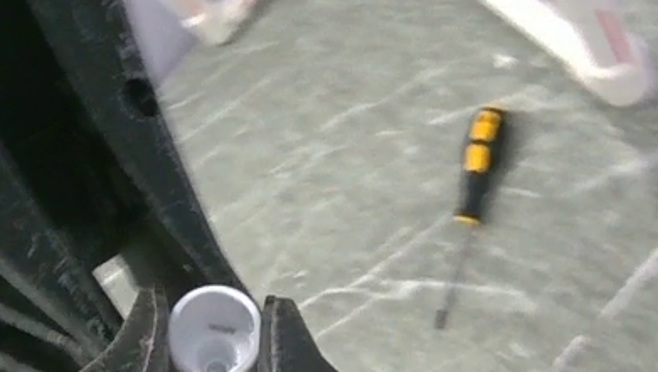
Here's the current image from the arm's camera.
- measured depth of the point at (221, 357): 5.2 inches.
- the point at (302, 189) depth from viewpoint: 24.3 inches.
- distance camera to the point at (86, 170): 6.3 inches.
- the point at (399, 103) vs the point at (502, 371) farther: The point at (399, 103).
